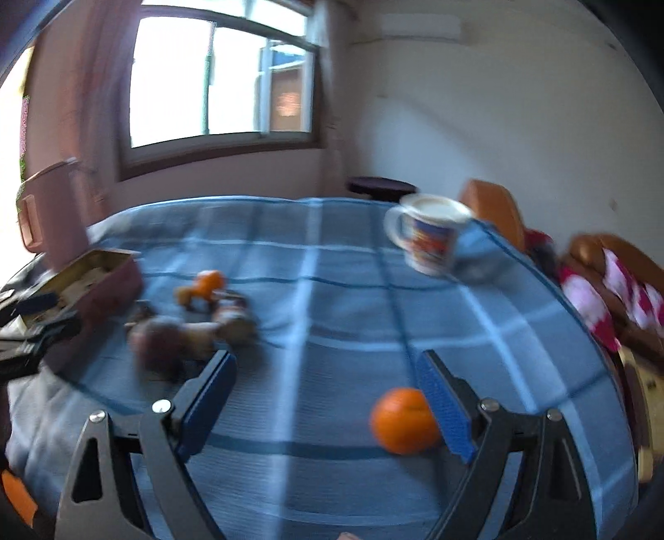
(1) Would you say the point at (372, 427) sits under 30 cm away from the camera?
[A] Yes
[B] No
Solution: A
(2) Find which of the point at (305, 173) and the round orange at (402, 420) lies farther from the camera.
[A] the point at (305, 173)
[B] the round orange at (402, 420)
Solution: A
(3) hey which is further back, the point at (421, 254) or the point at (324, 219)
[A] the point at (421, 254)
[B] the point at (324, 219)
Solution: B
(4) How much farther from the camera is the point at (300, 126) than the point at (222, 186)?
[A] 60 cm
[B] 31 cm
Solution: A
(5) Between the round orange at (402, 420) and the point at (305, 173), what's the distance?
[A] 125 cm
[B] 231 cm
Solution: B
(6) Distance of the point at (140, 459) from the lens?
[A] 18 cm
[B] 11 cm
[C] 7 cm
Solution: B
